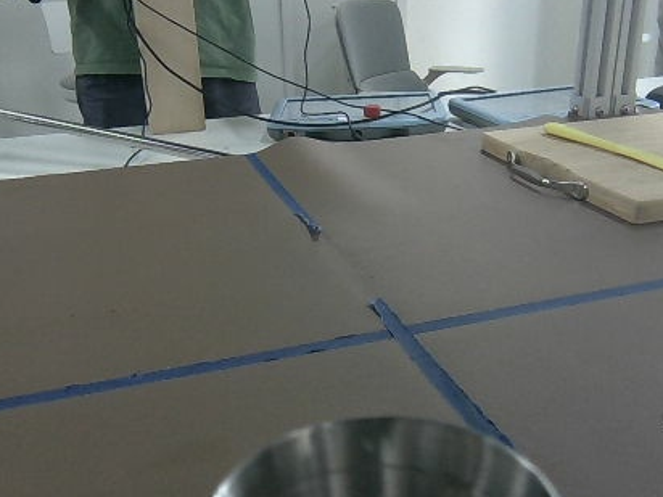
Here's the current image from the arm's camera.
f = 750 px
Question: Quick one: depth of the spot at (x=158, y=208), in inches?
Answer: I'd estimate 24 inches.

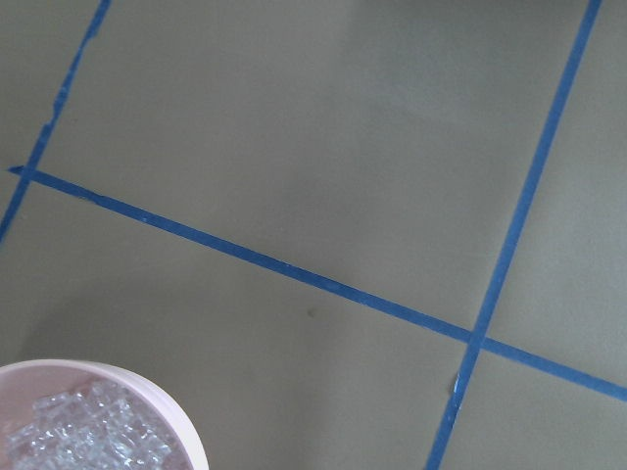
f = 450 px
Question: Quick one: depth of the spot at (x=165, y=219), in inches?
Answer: I'd estimate 15 inches.

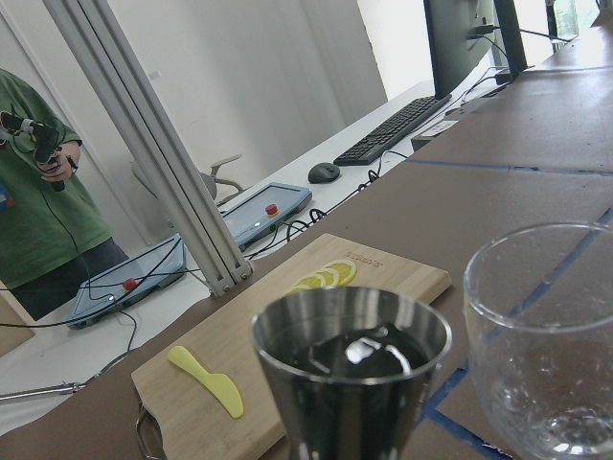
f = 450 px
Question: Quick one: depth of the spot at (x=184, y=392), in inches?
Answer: I'd estimate 19 inches.

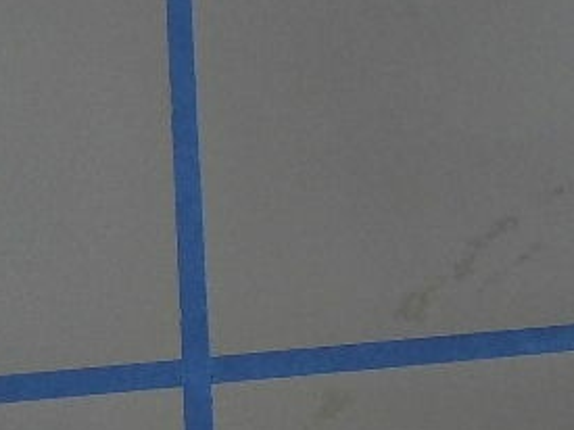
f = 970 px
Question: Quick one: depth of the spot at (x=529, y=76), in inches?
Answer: I'd estimate 15 inches.

